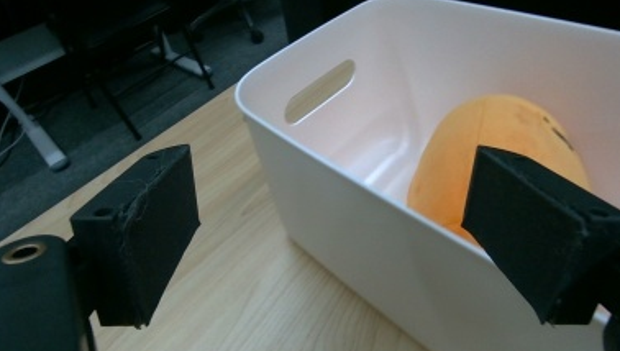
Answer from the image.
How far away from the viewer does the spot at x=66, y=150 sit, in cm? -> 154cm
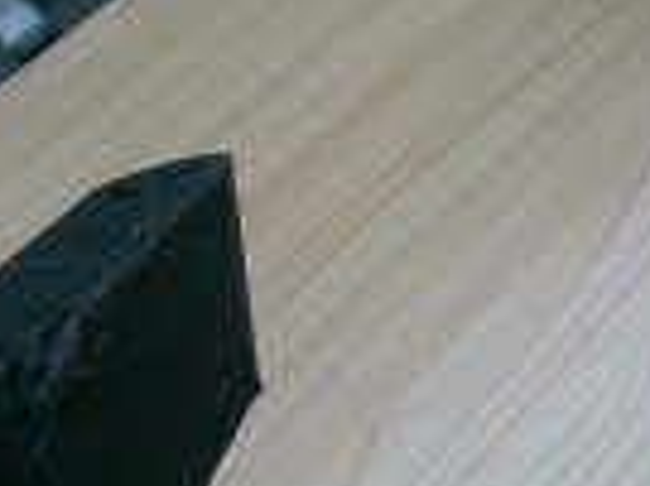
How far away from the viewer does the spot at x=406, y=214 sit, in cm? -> 32cm
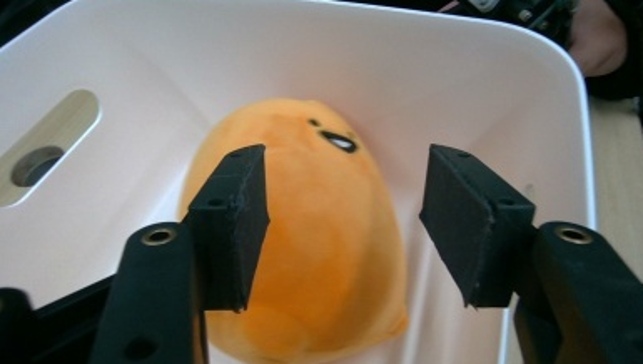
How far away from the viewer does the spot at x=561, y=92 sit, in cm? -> 15cm
